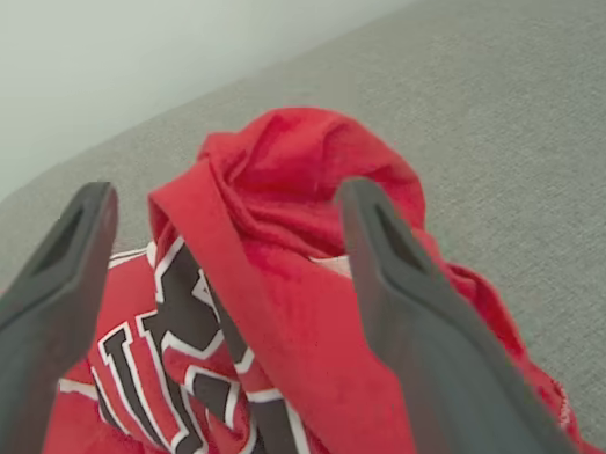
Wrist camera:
Given the spot at <603, 326> and the spot at <400, 26>, return the one closer to the camera.

the spot at <603, 326>

What's the z-distance of the spot at <567, 49> from the camera in millimetres? No need to be exact.

around 384 millimetres

Could you tell me how far apart the spot at <563, 200> and the spot at <400, 26> really are in millimetres? No need to be exact.

around 195 millimetres

I'd like to know the distance between the spot at <567, 49> and the spot at <391, 33>. In millimetres, please. No need to be exact.

around 114 millimetres

Which one is more in the foreground, the spot at <391, 33> or the spot at <444, 188>?

the spot at <444, 188>

